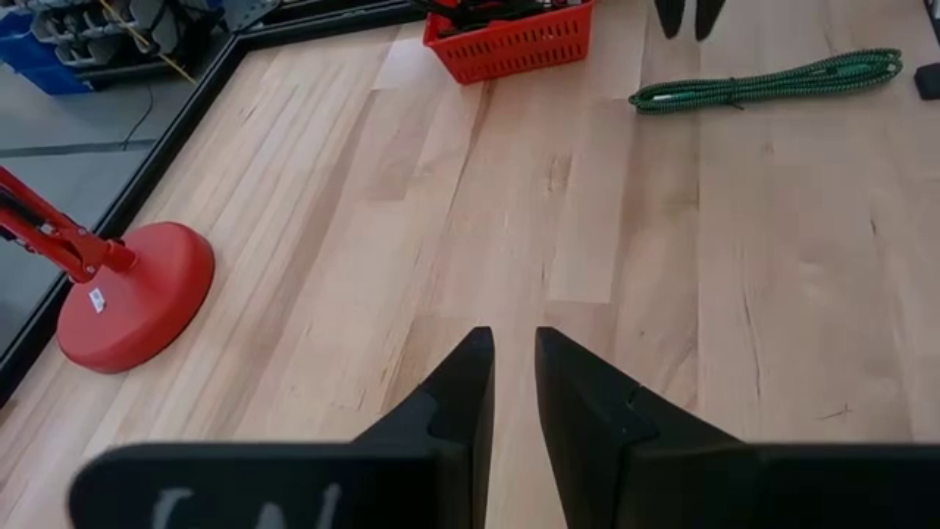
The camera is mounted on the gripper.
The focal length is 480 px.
How far am I from the red basket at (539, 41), measured at the fingertips (meters)? -> 0.380 metres
